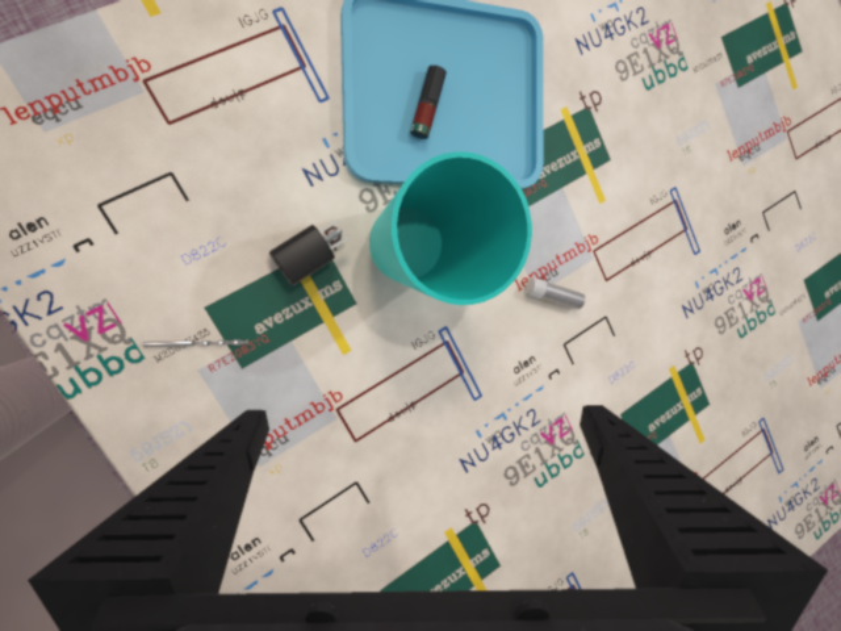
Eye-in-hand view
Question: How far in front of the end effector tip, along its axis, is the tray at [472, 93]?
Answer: 31.7 centimetres

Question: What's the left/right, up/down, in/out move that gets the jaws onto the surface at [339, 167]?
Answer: left by 5.8 centimetres, then up by 0.4 centimetres, then forward by 26.4 centimetres

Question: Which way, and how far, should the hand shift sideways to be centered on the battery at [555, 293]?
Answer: right by 10.8 centimetres

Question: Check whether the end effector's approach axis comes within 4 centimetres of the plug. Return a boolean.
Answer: false

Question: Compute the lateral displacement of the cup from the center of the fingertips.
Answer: right by 2.5 centimetres

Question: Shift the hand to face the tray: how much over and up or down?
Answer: right by 4.0 centimetres, then up by 4.7 centimetres

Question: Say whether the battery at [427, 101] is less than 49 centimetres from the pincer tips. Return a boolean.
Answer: true

